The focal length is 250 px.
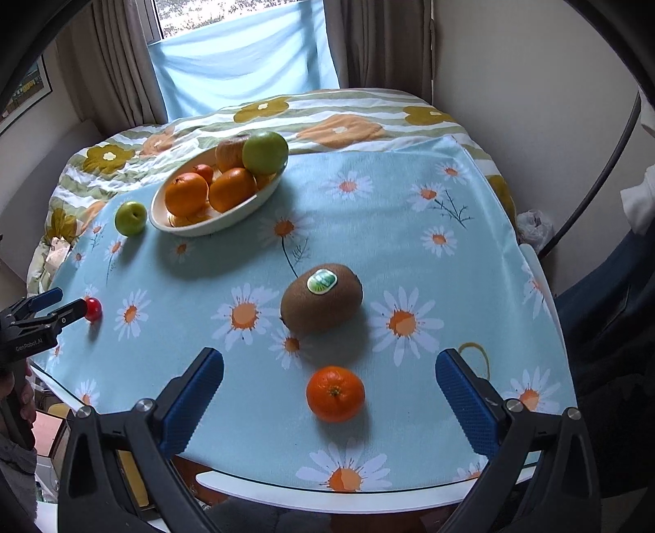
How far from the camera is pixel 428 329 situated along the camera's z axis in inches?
7.50

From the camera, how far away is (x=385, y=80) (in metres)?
1.057

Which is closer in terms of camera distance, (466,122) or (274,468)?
(274,468)

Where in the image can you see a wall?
[532, 123]

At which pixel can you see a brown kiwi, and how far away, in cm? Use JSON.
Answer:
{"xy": [321, 299], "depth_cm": 17.5}

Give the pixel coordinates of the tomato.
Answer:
(93, 308)

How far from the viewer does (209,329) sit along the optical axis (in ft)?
0.680

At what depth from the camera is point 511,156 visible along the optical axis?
0.636 m

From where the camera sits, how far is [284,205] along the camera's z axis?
0.933ft

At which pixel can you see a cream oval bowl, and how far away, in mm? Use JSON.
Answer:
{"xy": [197, 232], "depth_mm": 243}

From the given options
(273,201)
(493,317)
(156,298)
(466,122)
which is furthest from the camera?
(466,122)

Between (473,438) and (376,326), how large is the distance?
133 mm

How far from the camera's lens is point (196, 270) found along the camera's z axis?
0.245 meters

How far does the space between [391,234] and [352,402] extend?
0.167 metres

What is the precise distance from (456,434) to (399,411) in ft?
0.163

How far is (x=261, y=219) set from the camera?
0.905 ft

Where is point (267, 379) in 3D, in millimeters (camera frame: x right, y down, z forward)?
(-47, 77, 181)

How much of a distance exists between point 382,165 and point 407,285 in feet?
0.628

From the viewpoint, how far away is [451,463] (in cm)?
12.7

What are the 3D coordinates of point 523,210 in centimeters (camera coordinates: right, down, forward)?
(67.6, -24.0, 65.0)

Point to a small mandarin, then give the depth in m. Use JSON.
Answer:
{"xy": [336, 394], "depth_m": 0.145}

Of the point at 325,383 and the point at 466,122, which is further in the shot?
the point at 466,122
